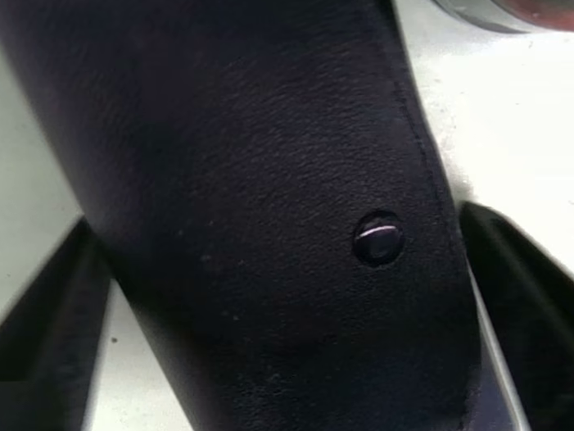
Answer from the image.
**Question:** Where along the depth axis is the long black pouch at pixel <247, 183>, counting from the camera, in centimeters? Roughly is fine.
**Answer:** 9 centimeters

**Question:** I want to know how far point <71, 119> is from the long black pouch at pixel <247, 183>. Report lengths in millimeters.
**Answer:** 30 millimeters

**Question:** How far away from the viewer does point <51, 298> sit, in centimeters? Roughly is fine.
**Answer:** 9 centimeters

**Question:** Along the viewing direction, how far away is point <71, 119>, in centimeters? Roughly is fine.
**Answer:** 8 centimeters

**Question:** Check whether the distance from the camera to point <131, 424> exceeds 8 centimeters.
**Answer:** Yep

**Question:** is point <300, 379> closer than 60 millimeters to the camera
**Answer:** Nope

